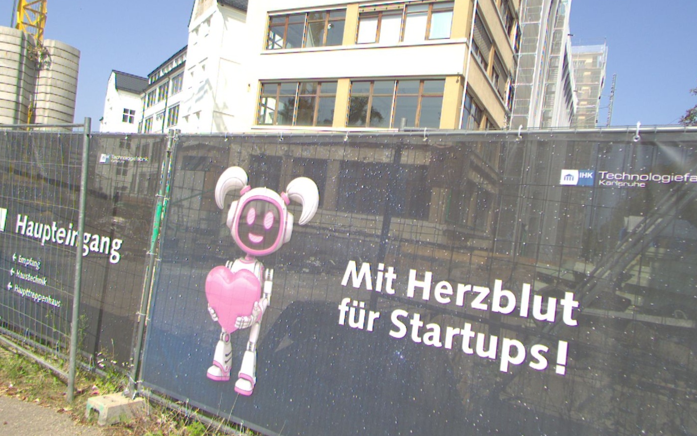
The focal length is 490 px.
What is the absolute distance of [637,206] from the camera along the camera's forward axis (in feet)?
6.78

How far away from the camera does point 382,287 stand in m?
2.61

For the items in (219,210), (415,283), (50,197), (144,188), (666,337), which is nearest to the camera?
(666,337)

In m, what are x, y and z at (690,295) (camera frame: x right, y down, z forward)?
(1.33, 0.29, 1.93)

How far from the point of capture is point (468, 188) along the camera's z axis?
8.03 feet

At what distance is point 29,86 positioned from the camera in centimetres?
1821

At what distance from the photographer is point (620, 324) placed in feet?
6.58

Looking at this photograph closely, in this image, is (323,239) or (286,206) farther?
(286,206)

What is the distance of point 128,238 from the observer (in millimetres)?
3687

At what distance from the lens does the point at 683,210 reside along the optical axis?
1995 mm

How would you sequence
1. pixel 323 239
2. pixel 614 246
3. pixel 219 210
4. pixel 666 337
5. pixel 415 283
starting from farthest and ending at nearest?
1. pixel 219 210
2. pixel 323 239
3. pixel 415 283
4. pixel 614 246
5. pixel 666 337

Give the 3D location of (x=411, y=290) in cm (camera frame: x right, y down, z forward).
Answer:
(32, 35, 249)

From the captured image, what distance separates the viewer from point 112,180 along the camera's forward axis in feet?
12.6

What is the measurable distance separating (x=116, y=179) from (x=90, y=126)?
48cm

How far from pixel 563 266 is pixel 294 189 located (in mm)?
1543

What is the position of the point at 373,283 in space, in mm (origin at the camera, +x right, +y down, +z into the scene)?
(131, 340, 2608)

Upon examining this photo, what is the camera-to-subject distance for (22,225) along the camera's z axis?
4.45 m

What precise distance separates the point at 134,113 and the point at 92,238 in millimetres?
82058

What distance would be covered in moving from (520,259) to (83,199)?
350 centimetres

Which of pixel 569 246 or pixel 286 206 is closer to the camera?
pixel 569 246

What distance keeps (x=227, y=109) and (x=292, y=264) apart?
39.4m

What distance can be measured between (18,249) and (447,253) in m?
3.89

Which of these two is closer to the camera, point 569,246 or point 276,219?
point 569,246
